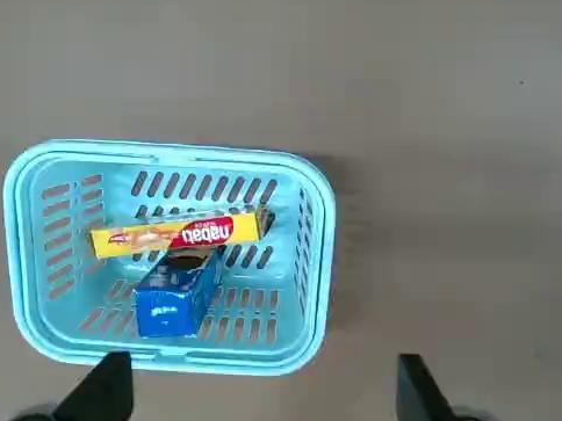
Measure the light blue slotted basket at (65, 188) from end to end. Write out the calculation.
True size: about 32.0 cm
Endpoints: (7, 248), (330, 266)
Size in the image = sqrt((330 - 7)^2 + (266 - 248)^2) = 324 px
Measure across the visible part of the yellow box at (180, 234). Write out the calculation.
True size: about 3.8 cm
Endpoints: (178, 215), (182, 248)
Size in the image = sqrt((182 - 178)^2 + (248 - 215)^2) = 33 px
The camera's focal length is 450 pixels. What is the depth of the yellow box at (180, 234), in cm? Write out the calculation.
Depth = focal length * true size / size in the image = 450 * 3.8 / 33 = 51.8 cm
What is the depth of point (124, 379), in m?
0.135
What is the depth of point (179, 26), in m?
0.562
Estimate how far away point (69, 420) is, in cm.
10.7
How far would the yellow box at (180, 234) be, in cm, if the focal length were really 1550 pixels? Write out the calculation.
Depth = focal length * true size / size in the image = 1550 * 3.8 / 33 = 178.5 cm
